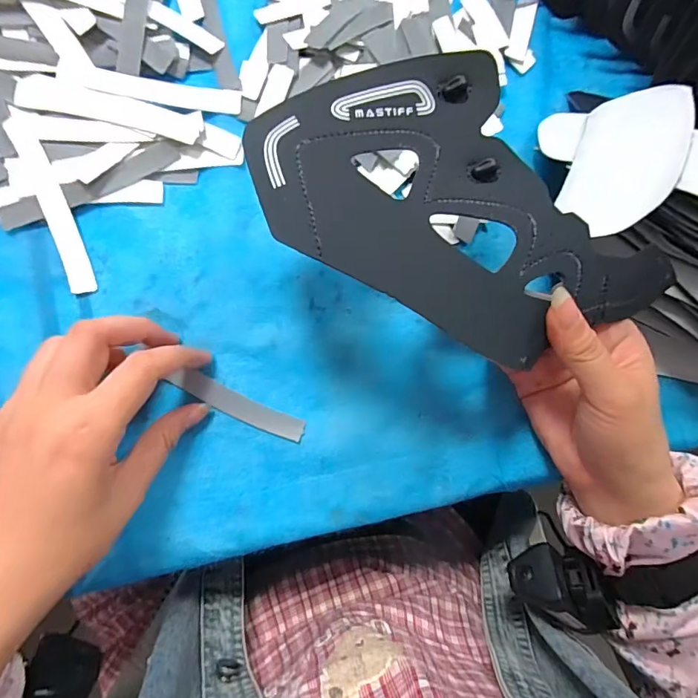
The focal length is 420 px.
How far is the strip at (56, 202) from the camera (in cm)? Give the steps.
Opposite edges: (13, 109), (89, 293)
Actual span ~ 11.4 cm
Span in the image = sqrt((89 - 13)**2 + (293 - 109)**2) = 199 px
Depth = focal length * actual span / span in the image = 420 * 11.4 / 199 = 24.1 cm
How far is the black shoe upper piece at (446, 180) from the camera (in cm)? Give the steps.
Opposite edges: (299, 94), (533, 363)
Actual span ~ 16.8 cm
Span in the image = sqrt((533 - 299)**2 + (363 - 94)**2) = 357 px
Depth = focal length * actual span / span in the image = 420 * 16.8 / 357 = 19.8 cm
